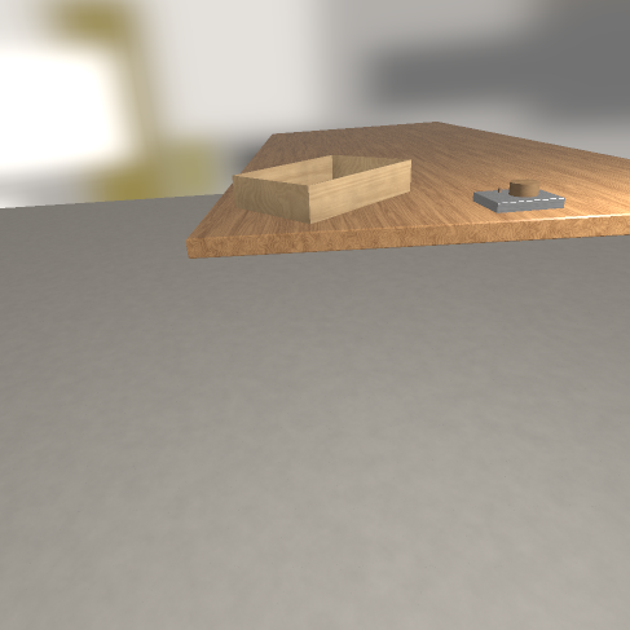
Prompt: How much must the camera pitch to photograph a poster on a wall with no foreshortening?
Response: 28°

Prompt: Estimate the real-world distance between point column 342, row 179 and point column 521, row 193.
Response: 26 cm

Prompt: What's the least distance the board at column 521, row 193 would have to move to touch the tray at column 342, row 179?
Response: 12 cm

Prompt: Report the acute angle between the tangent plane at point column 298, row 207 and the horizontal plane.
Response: 90°

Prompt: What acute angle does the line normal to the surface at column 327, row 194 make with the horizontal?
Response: 0°

